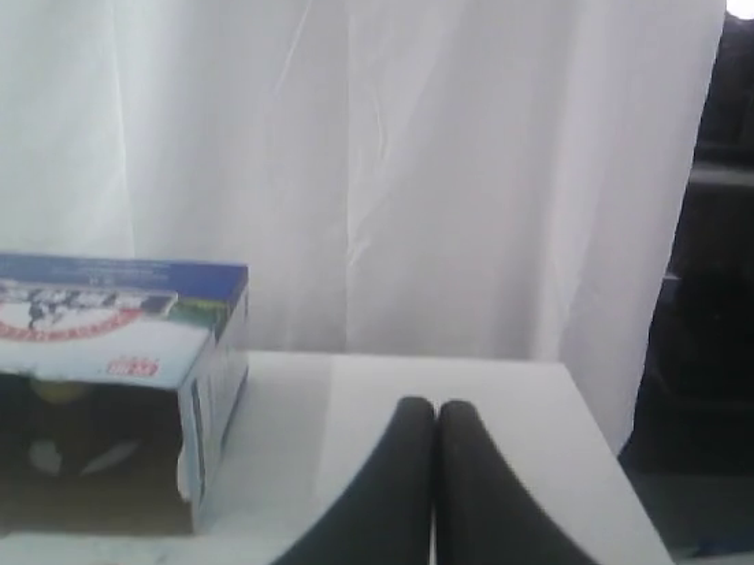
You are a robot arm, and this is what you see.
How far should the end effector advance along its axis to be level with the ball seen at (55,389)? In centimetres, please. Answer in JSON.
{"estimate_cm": 29.9}
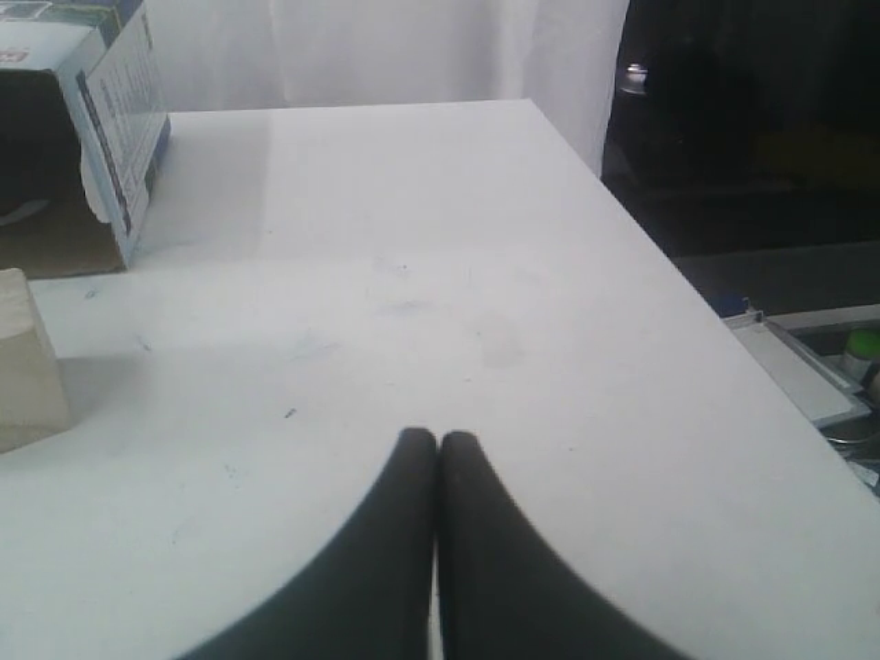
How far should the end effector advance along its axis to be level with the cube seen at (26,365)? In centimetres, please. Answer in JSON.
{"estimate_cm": 17.9}
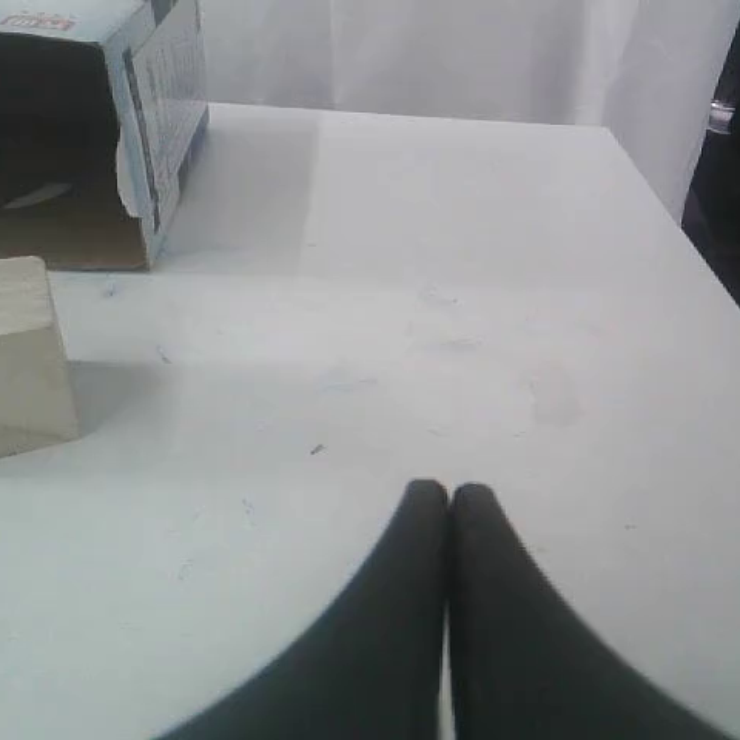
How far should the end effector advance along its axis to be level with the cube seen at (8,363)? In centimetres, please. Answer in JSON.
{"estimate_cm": 18.5}
